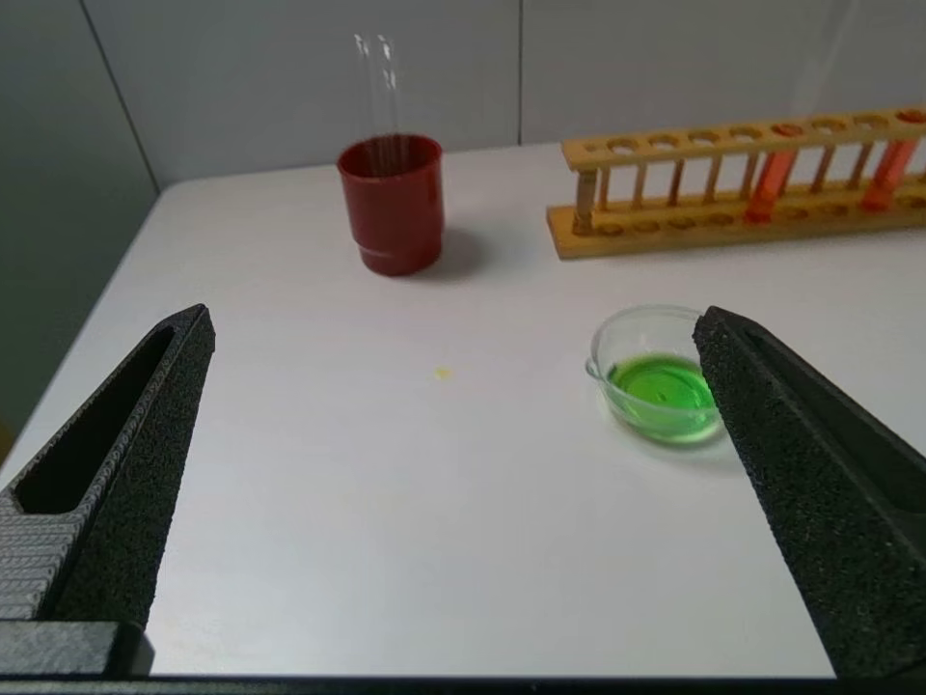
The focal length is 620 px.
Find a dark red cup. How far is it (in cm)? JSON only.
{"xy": [373, 181], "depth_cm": 45.5}
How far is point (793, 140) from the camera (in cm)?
43.5
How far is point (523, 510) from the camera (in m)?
0.34
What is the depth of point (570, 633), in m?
0.29
